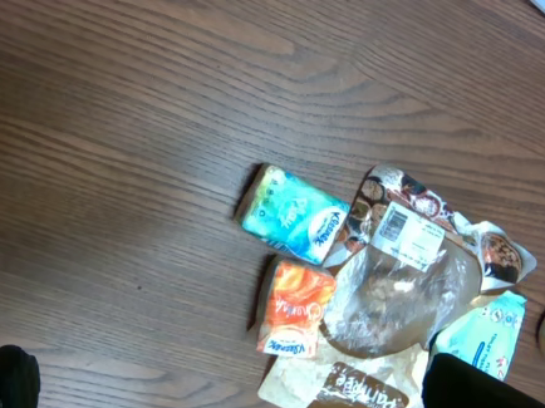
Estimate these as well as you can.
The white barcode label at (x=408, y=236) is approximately 1.9 inches in width.
